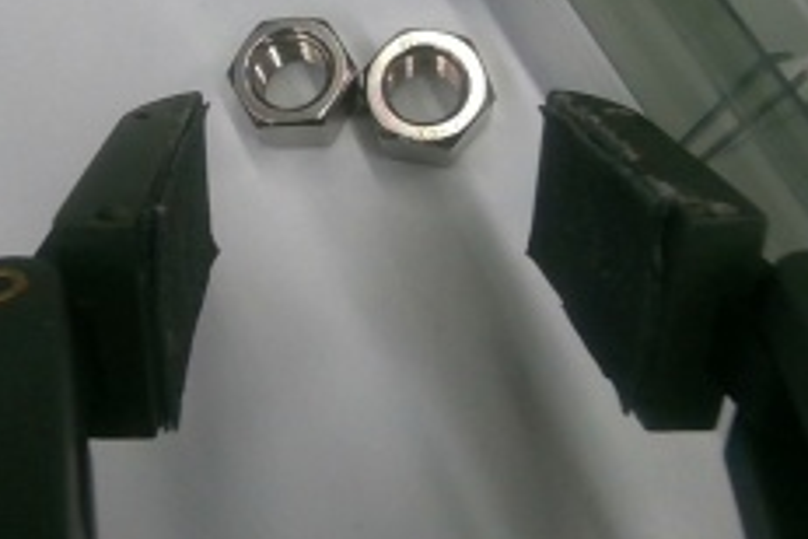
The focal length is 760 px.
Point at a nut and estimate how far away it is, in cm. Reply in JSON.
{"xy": [428, 85], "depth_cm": 14.1}
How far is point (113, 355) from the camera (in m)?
0.077
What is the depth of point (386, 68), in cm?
13.1
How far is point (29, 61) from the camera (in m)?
0.153
